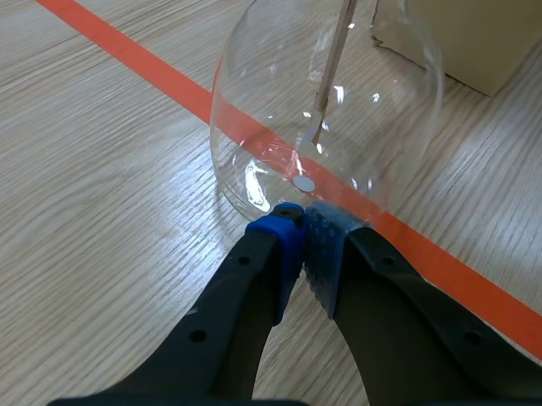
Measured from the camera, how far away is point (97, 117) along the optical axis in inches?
8.56

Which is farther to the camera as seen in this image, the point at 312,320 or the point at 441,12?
the point at 441,12

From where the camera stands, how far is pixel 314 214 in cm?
11.6

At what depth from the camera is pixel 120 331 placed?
6.10 inches

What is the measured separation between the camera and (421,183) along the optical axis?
211 mm

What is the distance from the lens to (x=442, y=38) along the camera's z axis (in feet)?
0.834

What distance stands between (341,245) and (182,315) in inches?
3.47

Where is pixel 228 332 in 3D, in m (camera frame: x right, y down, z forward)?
(-0.007, 0.023, 0.067)

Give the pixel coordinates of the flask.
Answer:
(327, 108)

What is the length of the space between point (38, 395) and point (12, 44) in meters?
0.218

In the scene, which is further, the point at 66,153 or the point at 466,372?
the point at 66,153

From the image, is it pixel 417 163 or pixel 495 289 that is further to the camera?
pixel 417 163

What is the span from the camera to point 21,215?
0.180 metres

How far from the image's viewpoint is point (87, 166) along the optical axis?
198mm

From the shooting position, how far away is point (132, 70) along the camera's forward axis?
0.792ft

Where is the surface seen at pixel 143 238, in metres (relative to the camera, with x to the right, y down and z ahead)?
(-0.059, 0.017, 0.178)

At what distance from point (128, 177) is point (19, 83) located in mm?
100

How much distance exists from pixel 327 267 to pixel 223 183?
99 mm
